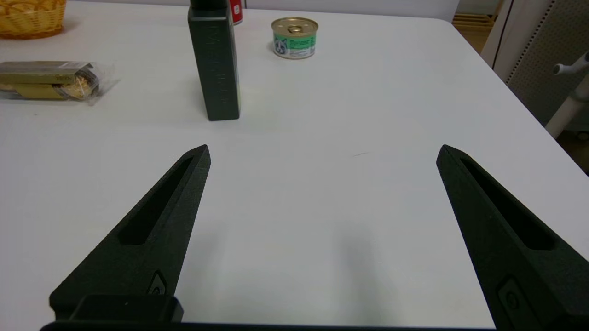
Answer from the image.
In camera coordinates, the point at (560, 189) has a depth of 25.2 centimeters.
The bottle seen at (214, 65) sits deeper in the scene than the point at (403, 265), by 7.4 centimeters.
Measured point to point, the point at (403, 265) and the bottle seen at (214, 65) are 23.2 centimeters apart.
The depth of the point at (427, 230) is 22.1 centimeters.
